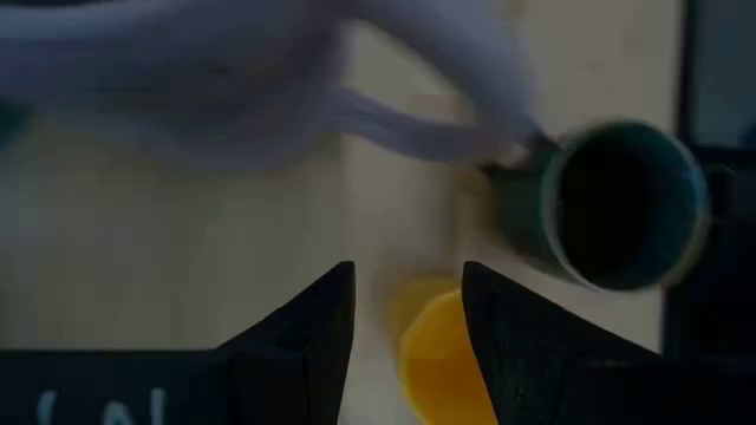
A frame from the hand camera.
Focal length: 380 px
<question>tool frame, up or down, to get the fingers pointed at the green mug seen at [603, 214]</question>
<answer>down</answer>
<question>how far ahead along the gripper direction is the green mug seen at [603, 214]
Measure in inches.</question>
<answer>roughly 6.5 inches</answer>
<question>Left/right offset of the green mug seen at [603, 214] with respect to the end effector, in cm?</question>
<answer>right by 15.1 centimeters</answer>
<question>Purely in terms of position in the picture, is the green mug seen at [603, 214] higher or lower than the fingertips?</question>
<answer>higher</answer>
